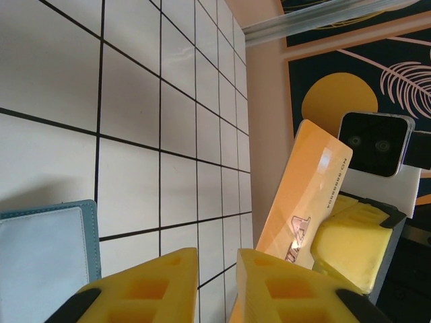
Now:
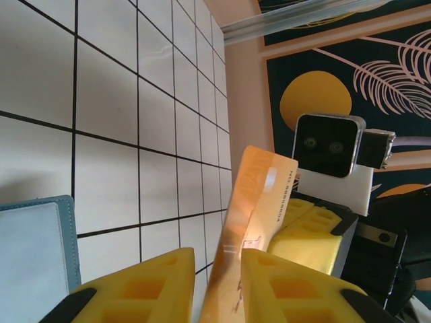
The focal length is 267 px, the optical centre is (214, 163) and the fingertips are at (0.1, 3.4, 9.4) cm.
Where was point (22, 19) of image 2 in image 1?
[51, 23]
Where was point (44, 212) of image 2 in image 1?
[69, 216]
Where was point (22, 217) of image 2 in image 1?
[48, 221]
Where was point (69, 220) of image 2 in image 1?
[91, 224]
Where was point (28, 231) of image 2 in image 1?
[53, 235]
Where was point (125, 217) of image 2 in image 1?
[145, 221]
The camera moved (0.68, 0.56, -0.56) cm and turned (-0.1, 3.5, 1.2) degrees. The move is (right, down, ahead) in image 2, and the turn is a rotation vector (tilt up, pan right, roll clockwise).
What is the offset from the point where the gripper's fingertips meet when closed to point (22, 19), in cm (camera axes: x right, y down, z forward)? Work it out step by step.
Match in image 1: (51, 23)
Lens distortion: small
With the camera's turn undone = (51, 23) rotated by (0.1, -3.5, -1.2) degrees = (24, 20)
Disparity in x = 24 - 22 = 2 px, too small to triangulate
Depth by eye ~ 21.7 cm
Right of the camera ~ -15.8 cm
Down from the camera ~ -11.8 cm
From the fingertips = (right, down, depth) - fingertips = (-15.8, -11.8, 21.7) - (0.1, 3.4, 9.4) = (-15.9, -15.2, 12.3) cm
Would closing now pinch that exact spot? no
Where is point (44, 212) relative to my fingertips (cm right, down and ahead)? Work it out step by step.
Match in image 1: (69, 216)
Lens distortion: small
With the camera's turn undone = (69, 216) rotated by (0.1, -3.5, -1.2) degrees = (48, 221)
Disparity in y = 221 - 212 = 9 px, too small to triangulate
Depth by eye ~ 20.3 cm
Right of the camera = (x - centre x) * depth / focal length = (44 - 214) * 20.3 / 267 = -12.9 cm
Down from the camera = (y - centre y) * depth / focal length = (212 - 163) * 20.3 / 267 = 3.7 cm
From the fingertips = (right, down, depth) - fingertips = (-12.9, 3.7, 20.3) - (0.1, 3.4, 9.4) = (-13.0, 0.3, 10.9) cm
Would closing now pinch that exact spot? no
